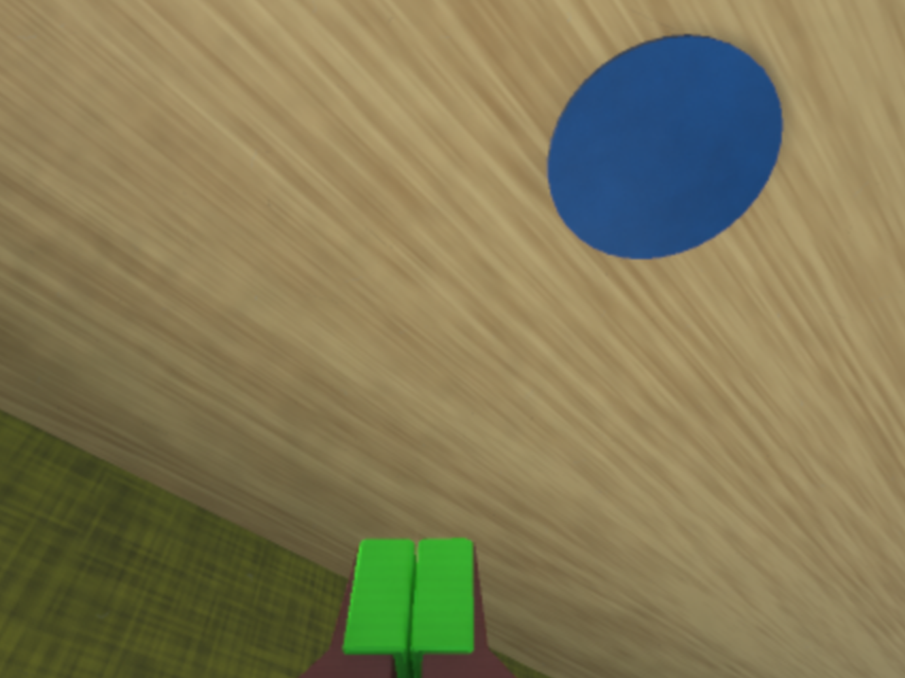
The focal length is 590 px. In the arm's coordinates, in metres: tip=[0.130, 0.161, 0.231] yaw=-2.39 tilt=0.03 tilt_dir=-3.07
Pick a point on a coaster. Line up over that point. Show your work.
Coaster: pixel (663, 147)
Going straight down, the gripper lands at: (435, 162)
Offset right in the picture ≈ 0.101 m
Offset up in the picture ≈ 0.007 m
Picture right, in the arm's axes = (cos(yaw), sin(yaw)) = (cos(-2.39), sin(-2.39)) = (-0.731, -0.683)
Picture up, in the arm's axes = (-sin(yaw), cos(yaw)) = (0.683, -0.731)
Move = offset right · picture right + offset up · picture up = 0.101 · (-0.731, -0.683) + 0.007 · (0.683, -0.731) = (-0.069, -0.074) m
Goal = tip + move = (0.130, 0.161) + (-0.069, -0.074) = (0.061, 0.087) m
Length of the move = √((-0.069)² + (-0.074)²) = 0.101 m
Lined up before moving (within 0.02 m)? 0.101 ≥ 0.02, so no
